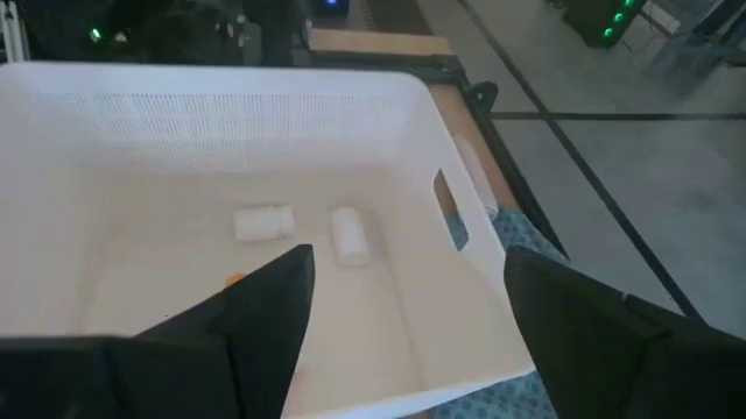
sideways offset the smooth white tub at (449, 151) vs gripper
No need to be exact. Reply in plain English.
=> 2 inches right.
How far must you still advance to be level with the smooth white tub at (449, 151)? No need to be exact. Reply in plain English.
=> 9 inches ahead.
